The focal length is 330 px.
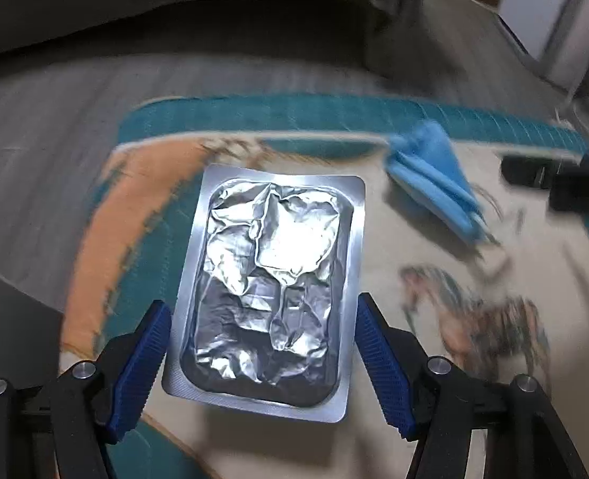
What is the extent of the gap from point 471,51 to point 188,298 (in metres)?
1.06

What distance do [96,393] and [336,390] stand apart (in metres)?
0.08

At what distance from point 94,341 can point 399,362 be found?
6.60 inches

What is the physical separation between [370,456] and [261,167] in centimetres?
19.4

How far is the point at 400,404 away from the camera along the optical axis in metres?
0.07

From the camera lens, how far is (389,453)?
0.15 metres

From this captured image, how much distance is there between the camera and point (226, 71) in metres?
0.63

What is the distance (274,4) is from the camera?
803 millimetres

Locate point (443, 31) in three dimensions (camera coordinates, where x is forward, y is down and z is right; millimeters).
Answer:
(815, -650, 500)

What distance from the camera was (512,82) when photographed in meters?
0.72

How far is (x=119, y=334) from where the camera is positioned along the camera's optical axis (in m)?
0.16

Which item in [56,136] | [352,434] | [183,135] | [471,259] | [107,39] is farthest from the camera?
[107,39]

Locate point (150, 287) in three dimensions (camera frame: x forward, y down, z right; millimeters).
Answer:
(180, 30, -85)

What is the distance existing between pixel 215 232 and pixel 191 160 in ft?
0.38

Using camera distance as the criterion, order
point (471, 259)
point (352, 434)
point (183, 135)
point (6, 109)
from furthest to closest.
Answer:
point (6, 109) → point (183, 135) → point (471, 259) → point (352, 434)

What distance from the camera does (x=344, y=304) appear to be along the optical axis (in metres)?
0.12

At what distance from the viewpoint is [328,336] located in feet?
0.36

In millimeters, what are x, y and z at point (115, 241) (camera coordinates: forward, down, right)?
(189, 3, -115)

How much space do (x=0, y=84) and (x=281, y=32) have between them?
922 millimetres

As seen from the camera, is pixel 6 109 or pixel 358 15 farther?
pixel 358 15

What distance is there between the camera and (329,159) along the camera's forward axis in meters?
0.23

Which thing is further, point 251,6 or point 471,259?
point 251,6

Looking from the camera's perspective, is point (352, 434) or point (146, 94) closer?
point (352, 434)
